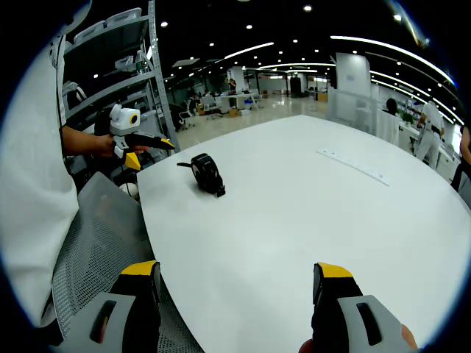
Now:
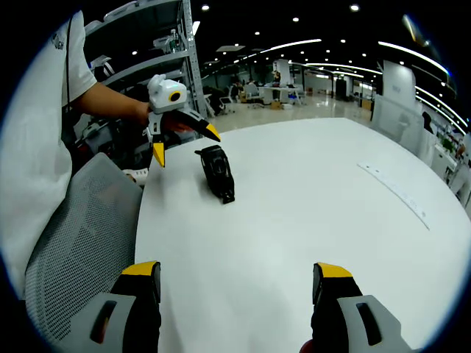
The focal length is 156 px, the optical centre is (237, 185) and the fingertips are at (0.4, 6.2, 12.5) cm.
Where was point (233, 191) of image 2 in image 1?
[223, 186]
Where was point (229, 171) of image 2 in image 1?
[217, 172]
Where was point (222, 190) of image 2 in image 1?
[215, 187]
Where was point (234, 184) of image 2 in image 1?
[222, 181]
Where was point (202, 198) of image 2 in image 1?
[199, 197]
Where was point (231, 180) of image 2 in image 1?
[220, 178]
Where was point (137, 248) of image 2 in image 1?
[155, 256]
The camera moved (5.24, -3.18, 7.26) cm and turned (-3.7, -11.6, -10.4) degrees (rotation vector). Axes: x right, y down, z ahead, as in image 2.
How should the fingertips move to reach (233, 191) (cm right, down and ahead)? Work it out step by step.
Same point in image 1: (223, 186)
Lens distortion: small
Corrected for the turn = (223, 186) rotated by (3.7, 11.6, 10.4) degrees = (256, 176)
Shift in x = 256 − 233 = 23 px
Pixels from centre = 256 − 237 = 19 px
Depth = (focal length × move right − pixels from centre × move ahead) ÷ shift = (156 × 5.24 − 19 × 7.26) ÷ 23 = (817.44 − 137.94) ÷ 23 = 679.5 ÷ 23 = 29.5 cm
Right of the camera = (x − centre x) × depth ÷ focal length = (233 − 237) × 29.5 ÷ 156 = -0.8 cm
Down from the camera = (y − centre y) × depth ÷ focal length = (191 − 185) × 29.5 ÷ 156 = 1.1 cm
From the fingertips = (right, down, depth) − fingertips = (-0.8, 1.1, 29.5) − (0.4, 6.2, 12.5) = (-1.2, -5.1, 17.0) cm
Between the fingers? no
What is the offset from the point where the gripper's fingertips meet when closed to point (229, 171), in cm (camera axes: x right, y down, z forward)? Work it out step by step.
Same point in image 1: (217, 172)
Lens distortion: small
Corrected for the turn = (217, 172) rotated by (3.7, 11.6, 10.4) degrees = (252, 161)
Shift in x = 252 − 229 = 23 px
Pixels from centre = 252 − 237 = 15 px
Depth = (focal length × move right − pixels from centre × move ahead) ÷ shift = (156 × 5.24 − 15 × 7.26) ÷ 23 = (817.44 − 108.9) ÷ 23 = 708.54 ÷ 23 = 30.8 cm
Right of the camera = (x − centre x) × depth ÷ focal length = (229 − 237) × 30.8 ÷ 156 = -1.6 cm
Down from the camera = (y − centre y) × depth ÷ focal length = (171 − 185) × 30.8 ÷ 156 = -2.8 cm
From the fingertips = (right, down, depth) − fingertips = (-1.6, -2.8, 30.8) − (0.4, 6.2, 12.5) = (-2.0, -9.0, 18.3) cm
Between the fingers? no
